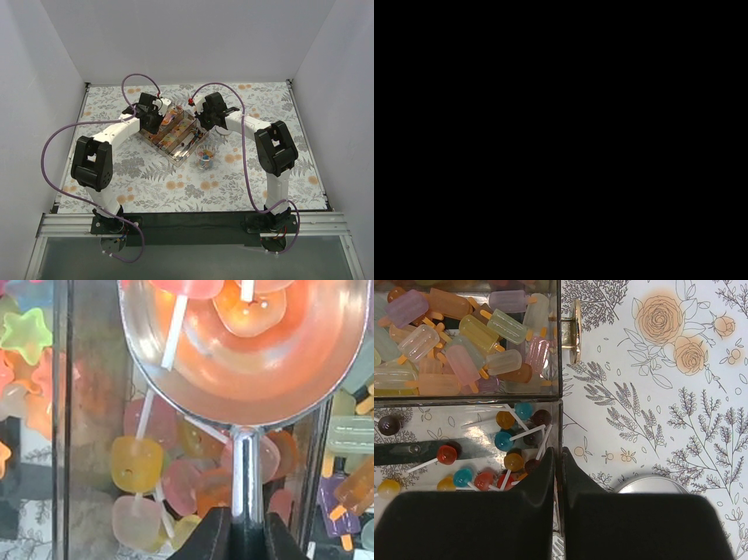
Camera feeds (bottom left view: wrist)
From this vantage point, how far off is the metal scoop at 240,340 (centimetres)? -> The camera is 12.5 cm from the metal scoop at 240,340.
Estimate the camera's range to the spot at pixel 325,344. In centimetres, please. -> 12.2 cm, roughly.
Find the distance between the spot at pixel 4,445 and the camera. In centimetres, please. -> The depth is 23.2 cm.
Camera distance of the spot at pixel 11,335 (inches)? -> The spot at pixel 11,335 sits about 8.3 in away.
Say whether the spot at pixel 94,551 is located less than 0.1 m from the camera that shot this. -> No
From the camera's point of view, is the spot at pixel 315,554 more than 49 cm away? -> No
